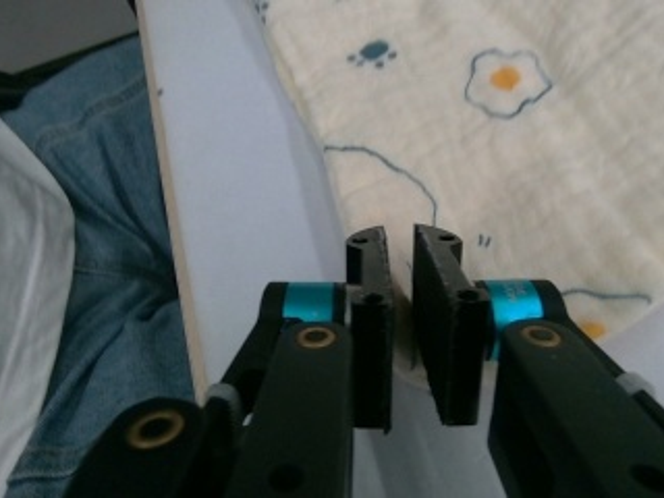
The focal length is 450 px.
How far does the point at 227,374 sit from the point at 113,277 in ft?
0.771

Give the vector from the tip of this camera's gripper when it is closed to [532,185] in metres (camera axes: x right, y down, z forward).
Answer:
(0.042, -0.024, 0.012)

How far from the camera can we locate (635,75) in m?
0.120

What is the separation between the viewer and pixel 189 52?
0.201 m

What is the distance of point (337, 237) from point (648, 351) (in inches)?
3.30

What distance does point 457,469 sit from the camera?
98 mm

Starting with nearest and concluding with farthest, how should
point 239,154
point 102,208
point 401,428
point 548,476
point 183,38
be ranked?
point 548,476 < point 401,428 < point 239,154 < point 183,38 < point 102,208

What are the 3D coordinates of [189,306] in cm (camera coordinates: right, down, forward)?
(-4.2, 1.7, 13.7)

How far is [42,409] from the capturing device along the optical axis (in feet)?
0.732

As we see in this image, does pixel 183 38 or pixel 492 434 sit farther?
pixel 183 38

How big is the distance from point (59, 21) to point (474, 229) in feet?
5.941

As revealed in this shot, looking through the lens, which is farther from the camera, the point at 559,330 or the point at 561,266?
the point at 561,266

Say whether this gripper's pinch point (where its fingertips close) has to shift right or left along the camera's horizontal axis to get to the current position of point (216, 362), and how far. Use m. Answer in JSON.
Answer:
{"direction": "left", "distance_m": 0.045}

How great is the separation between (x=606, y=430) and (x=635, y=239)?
8.2 cm

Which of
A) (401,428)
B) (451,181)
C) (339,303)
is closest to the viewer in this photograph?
(339,303)

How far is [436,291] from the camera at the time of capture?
0.082 metres

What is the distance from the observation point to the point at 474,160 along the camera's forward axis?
0.131m

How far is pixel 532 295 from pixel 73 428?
0.226 m

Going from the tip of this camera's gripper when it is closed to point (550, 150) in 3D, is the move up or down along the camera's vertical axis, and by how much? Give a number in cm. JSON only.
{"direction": "up", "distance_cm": 3.4}

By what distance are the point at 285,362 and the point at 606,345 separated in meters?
0.082

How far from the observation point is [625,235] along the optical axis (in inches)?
4.44

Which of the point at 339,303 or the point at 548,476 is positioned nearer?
the point at 548,476

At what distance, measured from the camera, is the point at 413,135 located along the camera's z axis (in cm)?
14.0

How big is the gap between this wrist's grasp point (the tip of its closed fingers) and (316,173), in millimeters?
52

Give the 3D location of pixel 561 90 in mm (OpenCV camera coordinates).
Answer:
(68, -47, 130)

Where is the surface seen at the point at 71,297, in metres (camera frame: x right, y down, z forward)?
(-0.146, 0.027, 0.259)

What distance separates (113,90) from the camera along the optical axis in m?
0.330
